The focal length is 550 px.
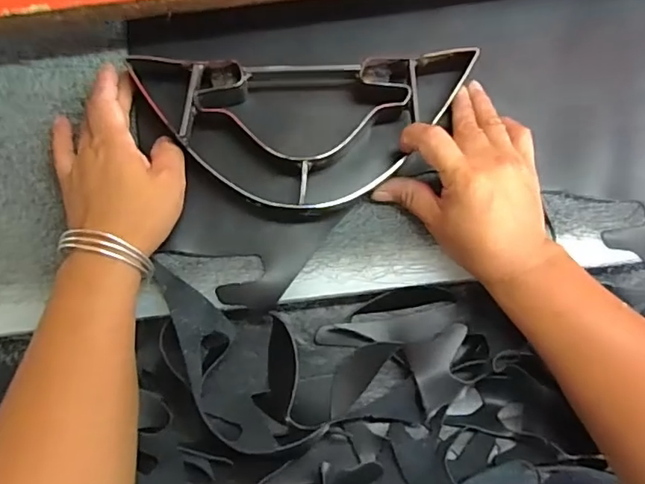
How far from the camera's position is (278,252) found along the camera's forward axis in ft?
1.391

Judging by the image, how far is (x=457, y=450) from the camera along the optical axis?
413mm

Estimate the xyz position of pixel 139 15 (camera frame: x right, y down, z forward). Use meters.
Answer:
(-0.132, -0.164, 0.397)

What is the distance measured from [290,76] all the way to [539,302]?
247mm

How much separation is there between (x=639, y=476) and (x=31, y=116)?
50.8cm

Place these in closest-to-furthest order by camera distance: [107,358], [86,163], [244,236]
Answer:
[107,358] < [86,163] < [244,236]

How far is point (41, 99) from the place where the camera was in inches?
17.45

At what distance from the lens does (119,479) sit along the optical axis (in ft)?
1.104

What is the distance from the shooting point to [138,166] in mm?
376

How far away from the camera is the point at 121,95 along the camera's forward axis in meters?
0.410

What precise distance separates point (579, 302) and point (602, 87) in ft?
0.638

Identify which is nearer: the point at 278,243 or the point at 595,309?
the point at 595,309

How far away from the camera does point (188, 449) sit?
403 millimetres

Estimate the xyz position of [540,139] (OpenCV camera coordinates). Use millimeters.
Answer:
(177, -83, 443)

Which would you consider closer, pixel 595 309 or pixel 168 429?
pixel 595 309

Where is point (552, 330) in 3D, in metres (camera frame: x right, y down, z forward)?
(0.151, 0.058, 0.358)

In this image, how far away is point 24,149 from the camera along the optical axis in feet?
1.434

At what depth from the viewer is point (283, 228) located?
42.4 cm

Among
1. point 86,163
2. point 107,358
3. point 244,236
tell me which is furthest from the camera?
point 244,236

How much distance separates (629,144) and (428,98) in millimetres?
163

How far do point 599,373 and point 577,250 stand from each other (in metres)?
0.112

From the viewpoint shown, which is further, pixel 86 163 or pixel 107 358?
pixel 86 163

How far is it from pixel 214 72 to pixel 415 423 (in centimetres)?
31.1
